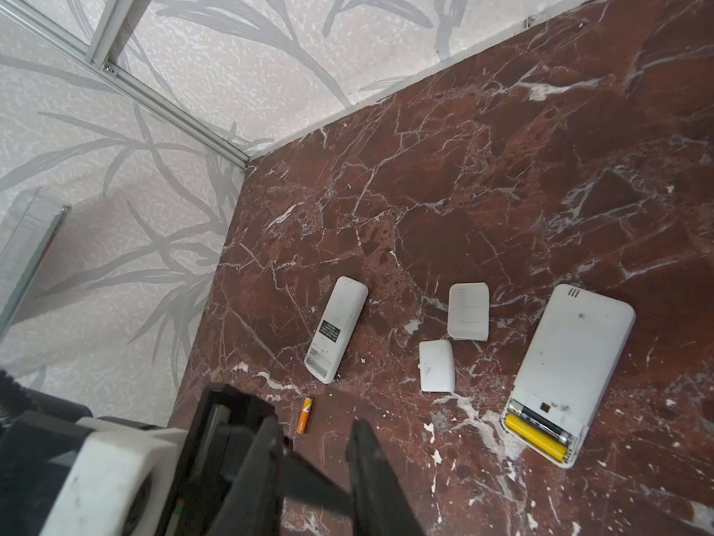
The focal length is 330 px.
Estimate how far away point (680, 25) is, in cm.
31.1
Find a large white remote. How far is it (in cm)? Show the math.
Pixel: (573, 349)
Opposite edges: (533, 448), (598, 294)
Size in the image = sqrt((598 - 533)^2 + (448 - 294)^2) = 167 px
True size: about 12.9 cm
Distance from the camera = focal length * true size / size in the image = 330 * 12.9 / 167 = 25.5 cm
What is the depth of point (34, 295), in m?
0.650
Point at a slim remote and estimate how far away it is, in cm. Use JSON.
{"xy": [337, 328], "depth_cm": 45.4}
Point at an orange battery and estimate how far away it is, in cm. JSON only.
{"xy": [306, 416], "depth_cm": 45.5}
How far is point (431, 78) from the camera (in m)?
0.518
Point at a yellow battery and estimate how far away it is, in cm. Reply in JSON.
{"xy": [536, 438], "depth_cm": 27.0}
